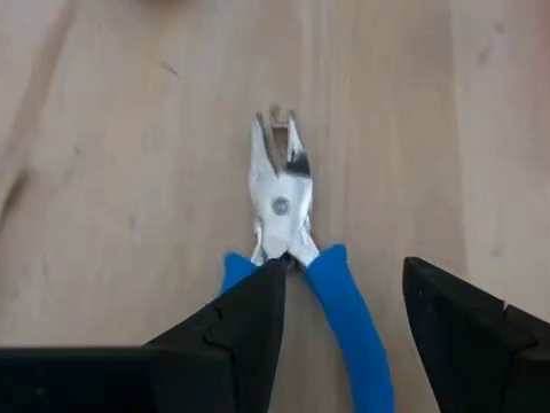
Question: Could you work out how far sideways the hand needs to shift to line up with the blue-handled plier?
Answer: Left by 0.021 m

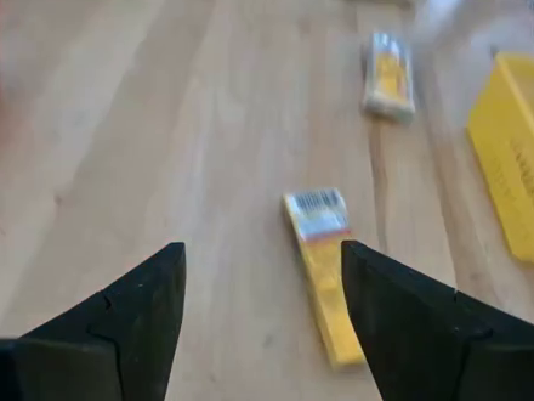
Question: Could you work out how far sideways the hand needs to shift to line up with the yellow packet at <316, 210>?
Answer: Right by 0.042 m

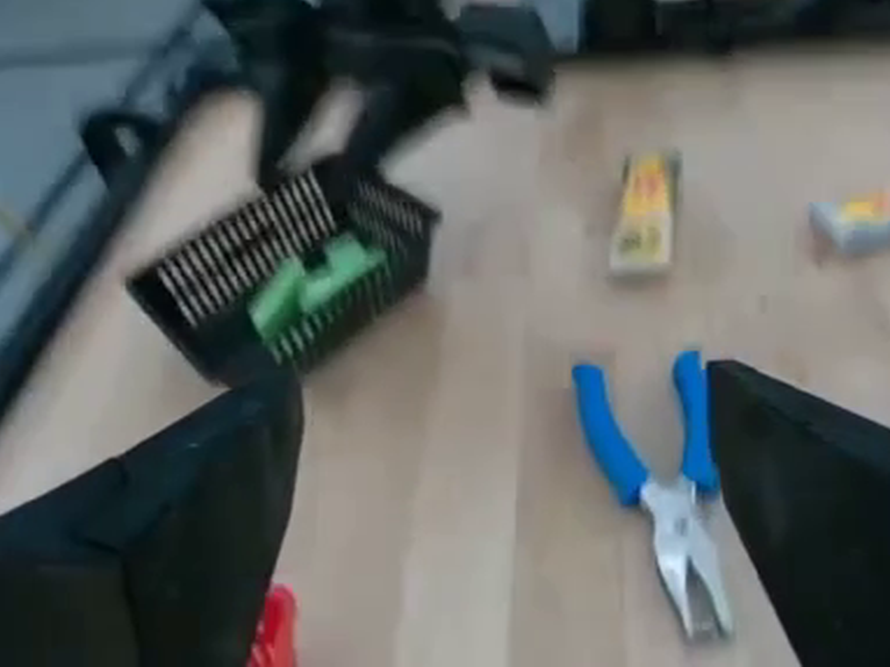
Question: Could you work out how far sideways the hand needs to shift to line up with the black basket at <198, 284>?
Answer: Left by 0.151 m

